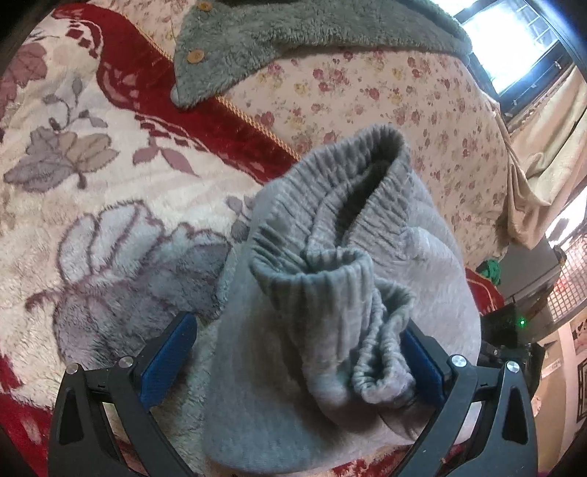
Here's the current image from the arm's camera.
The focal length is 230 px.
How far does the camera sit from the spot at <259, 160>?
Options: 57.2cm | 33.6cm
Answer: 33.6cm
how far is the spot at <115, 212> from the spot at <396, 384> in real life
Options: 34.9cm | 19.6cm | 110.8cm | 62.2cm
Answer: 19.6cm
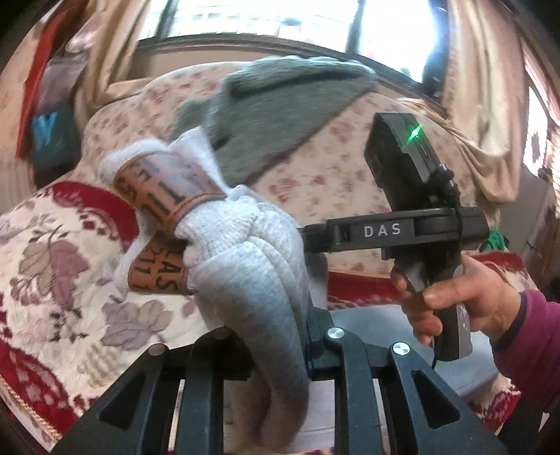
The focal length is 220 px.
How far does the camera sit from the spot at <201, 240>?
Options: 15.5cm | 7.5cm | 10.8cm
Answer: 7.5cm
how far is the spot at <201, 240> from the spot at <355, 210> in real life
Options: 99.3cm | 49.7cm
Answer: 49.7cm
